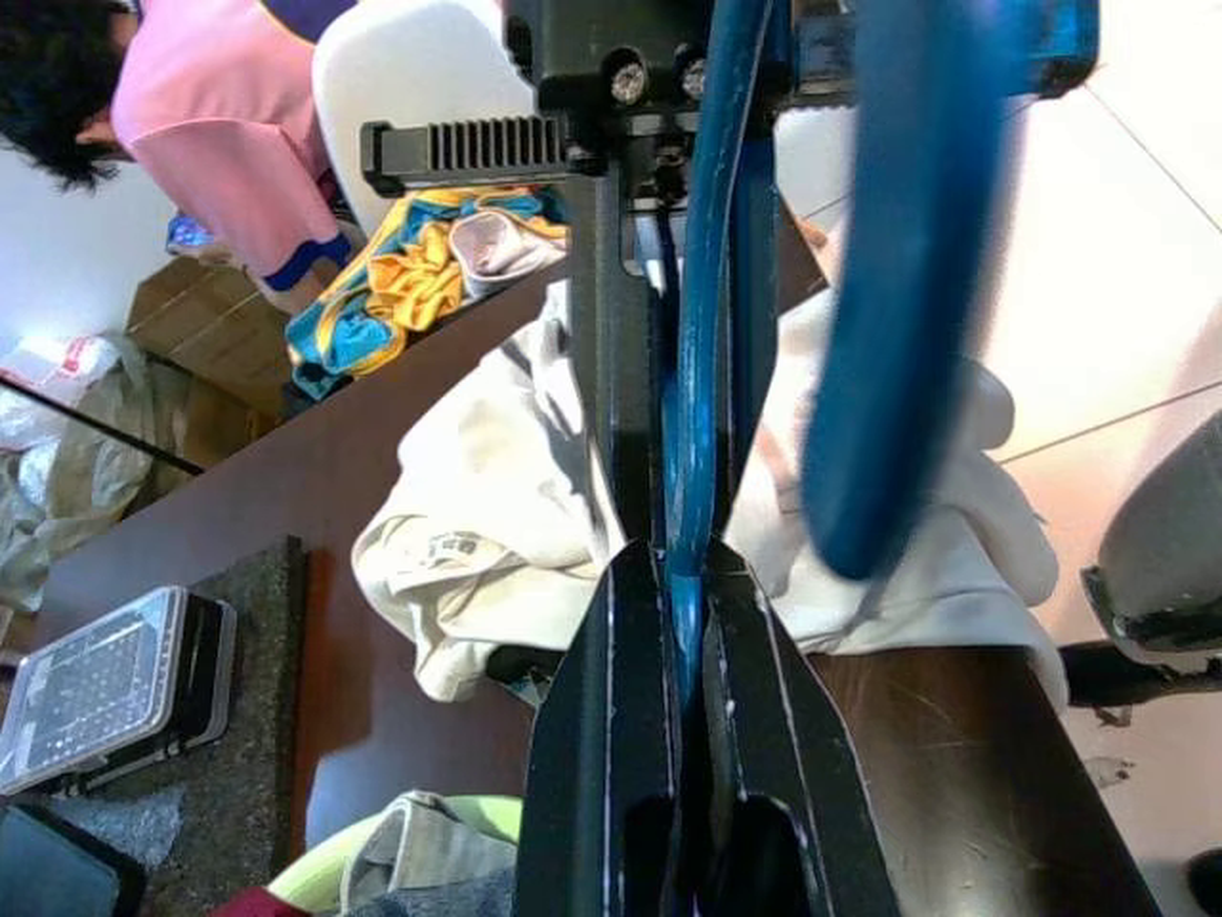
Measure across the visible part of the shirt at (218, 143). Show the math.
Real size ≈ 22.4 cm
Edge pixels: (120, 142), (323, 145)
Apparent size = √((323 - 120)² + (145 - 142)²) = 203 px
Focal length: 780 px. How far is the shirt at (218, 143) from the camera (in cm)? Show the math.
Depth = focal length × real size / apparent size = 780 × 22.4 / 203 = 86.1 cm
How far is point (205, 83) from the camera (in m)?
0.869
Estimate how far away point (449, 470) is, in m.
0.358
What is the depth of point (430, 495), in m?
0.357
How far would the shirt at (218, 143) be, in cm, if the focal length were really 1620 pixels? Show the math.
Depth = focal length × real size / apparent size = 1620 × 22.4 / 203 = 178.8 cm
